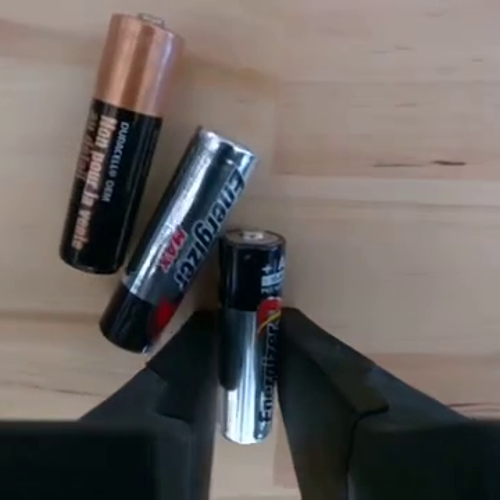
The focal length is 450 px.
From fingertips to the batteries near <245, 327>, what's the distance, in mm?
28 millimetres
